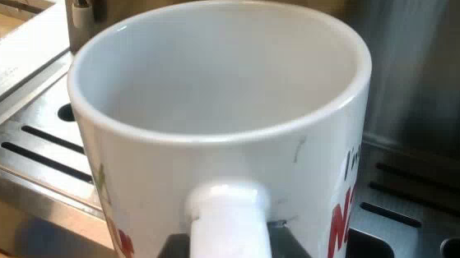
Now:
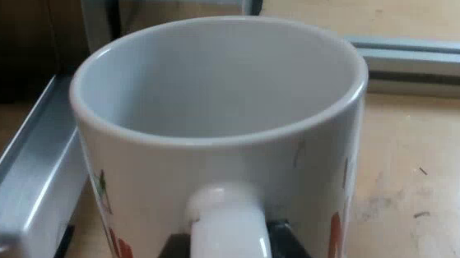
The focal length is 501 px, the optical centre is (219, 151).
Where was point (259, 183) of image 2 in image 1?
moved
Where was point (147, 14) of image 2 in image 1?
out of view
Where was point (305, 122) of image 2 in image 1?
moved
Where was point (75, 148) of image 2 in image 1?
out of view
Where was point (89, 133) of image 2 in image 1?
moved
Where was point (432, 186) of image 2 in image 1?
out of view
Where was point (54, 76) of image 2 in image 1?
out of view
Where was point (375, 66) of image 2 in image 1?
out of view
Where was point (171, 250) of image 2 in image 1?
on the gripper
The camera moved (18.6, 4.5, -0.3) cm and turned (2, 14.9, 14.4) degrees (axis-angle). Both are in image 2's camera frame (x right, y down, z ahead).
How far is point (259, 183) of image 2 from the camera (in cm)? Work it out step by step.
Match in image 1: it moved, so can't triangulate
Depth ≈ 11.6 cm
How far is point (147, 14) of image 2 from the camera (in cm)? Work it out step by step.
Match in image 1: out of view, so can't triangulate
Depth ≈ 31.3 cm
